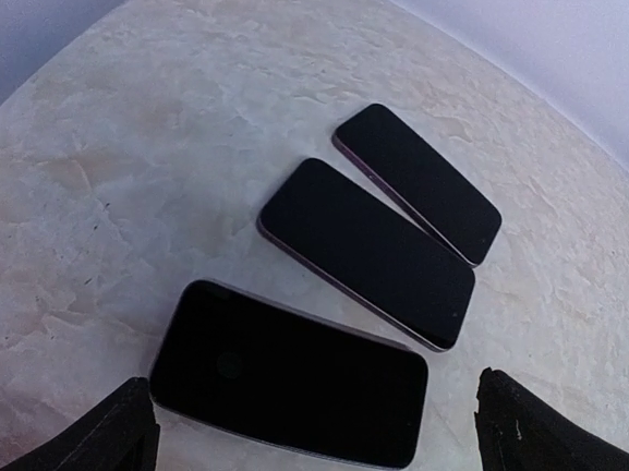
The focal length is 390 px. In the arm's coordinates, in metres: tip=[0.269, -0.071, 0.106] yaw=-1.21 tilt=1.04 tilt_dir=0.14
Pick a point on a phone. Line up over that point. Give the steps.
Phone: at (262, 372)
Going straight down, the gripper lands at: (249, 407)
Error right in the image: about 0.006 m
Error up in the image: about 0.018 m
Image right, in the arm's axes = (cos(yaw), sin(yaw)) = (cos(-1.21), sin(-1.21)) = (0.353, -0.936)
Image up, in the arm's axes = (-sin(yaw), cos(yaw)) = (0.936, 0.353)
Move = error right * image right + error up * image up = 0.006 * (0.353, -0.936) + 0.018 * (0.936, 0.353) = (0.019, 0.001) m
Target = tip + move = (0.269, -0.071) + (0.019, 0.001) = (0.288, -0.070) m
Length of the move = sqrt(0.019^2 + 0.001^2) = 0.019 m
Lined up to begin with (within 0.02 m)? 0.019 < 0.02, so yes
